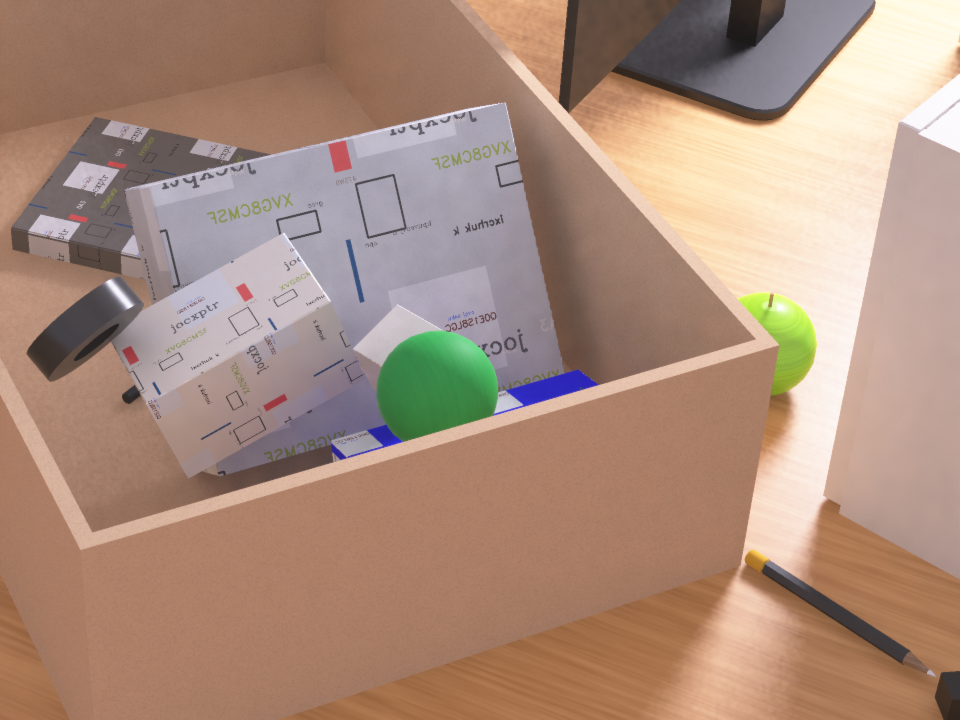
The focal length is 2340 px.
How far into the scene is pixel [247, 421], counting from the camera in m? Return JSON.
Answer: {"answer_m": 1.32}
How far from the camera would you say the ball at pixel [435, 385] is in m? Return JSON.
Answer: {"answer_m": 1.25}
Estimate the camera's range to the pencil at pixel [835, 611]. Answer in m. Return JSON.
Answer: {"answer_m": 1.35}
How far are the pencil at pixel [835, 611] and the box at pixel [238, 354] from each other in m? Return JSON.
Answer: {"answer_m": 0.38}
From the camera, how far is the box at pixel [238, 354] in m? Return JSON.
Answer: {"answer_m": 1.29}
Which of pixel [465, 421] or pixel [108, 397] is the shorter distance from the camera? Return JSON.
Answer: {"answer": "pixel [465, 421]"}
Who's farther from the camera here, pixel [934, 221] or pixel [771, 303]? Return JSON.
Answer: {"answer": "pixel [771, 303]"}
